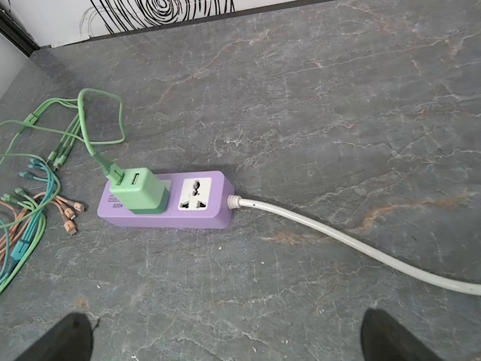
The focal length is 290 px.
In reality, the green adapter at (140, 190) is 52 millimetres wide.
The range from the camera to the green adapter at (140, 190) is 274 millimetres.
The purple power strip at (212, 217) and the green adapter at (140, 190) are 73 millimetres apart.
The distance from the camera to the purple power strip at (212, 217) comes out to 285 millimetres.
